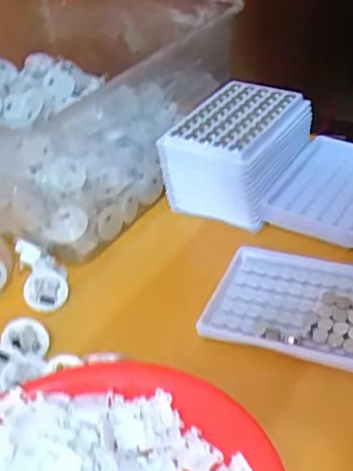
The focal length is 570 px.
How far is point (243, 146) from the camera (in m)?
0.50
